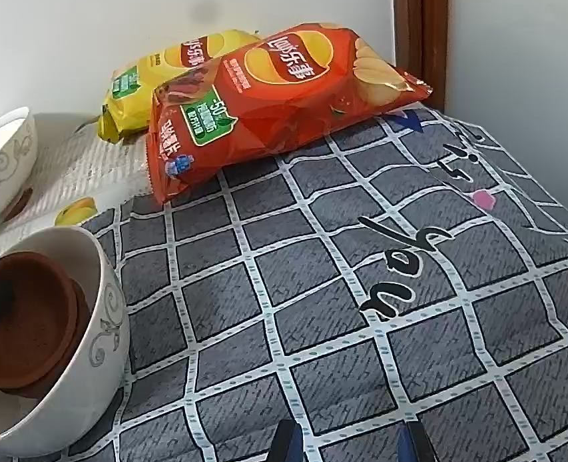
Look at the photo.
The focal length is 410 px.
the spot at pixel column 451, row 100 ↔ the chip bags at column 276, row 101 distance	32 cm
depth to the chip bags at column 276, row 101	27 cm
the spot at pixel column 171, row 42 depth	45 cm
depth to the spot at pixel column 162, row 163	26 cm
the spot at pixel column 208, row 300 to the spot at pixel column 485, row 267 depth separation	4 cm
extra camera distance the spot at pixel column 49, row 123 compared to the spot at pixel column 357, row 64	18 cm
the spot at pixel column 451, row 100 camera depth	49 cm
